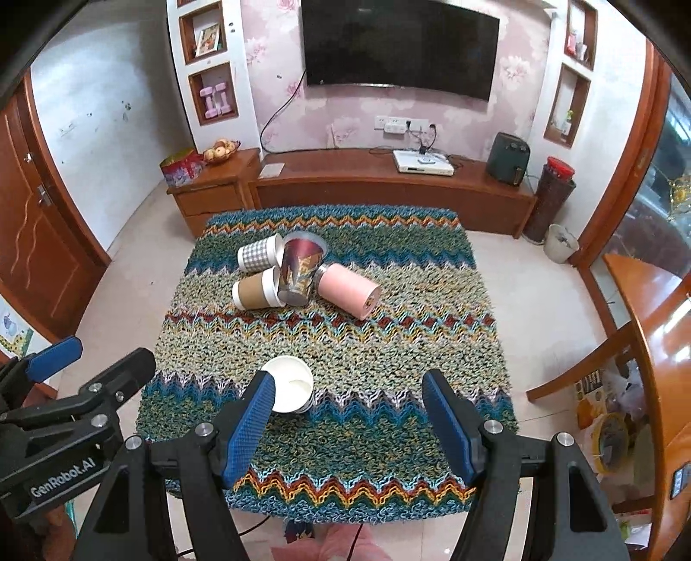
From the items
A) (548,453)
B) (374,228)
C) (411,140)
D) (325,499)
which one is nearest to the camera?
(548,453)

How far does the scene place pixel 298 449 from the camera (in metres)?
0.337

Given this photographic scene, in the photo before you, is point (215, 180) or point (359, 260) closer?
point (359, 260)

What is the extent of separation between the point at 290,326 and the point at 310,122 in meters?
1.482

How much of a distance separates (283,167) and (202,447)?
1620mm

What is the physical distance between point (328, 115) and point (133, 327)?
5.691ft

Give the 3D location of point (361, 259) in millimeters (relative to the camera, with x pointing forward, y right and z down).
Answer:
(536, 25, -93)

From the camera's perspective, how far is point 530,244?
1531 mm

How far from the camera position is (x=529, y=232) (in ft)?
4.922

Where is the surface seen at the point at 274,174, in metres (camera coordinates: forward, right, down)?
(1.343, -0.422, -0.739)

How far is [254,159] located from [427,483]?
1.636 m

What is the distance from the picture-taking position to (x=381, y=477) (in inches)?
12.30

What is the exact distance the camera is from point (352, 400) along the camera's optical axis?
14.96 inches

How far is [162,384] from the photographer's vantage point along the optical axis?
1.262 feet

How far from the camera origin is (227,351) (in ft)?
1.393

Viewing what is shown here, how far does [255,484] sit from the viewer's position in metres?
0.304

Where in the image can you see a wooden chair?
(605, 358)

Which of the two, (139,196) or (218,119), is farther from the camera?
(139,196)

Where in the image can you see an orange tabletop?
(665, 327)
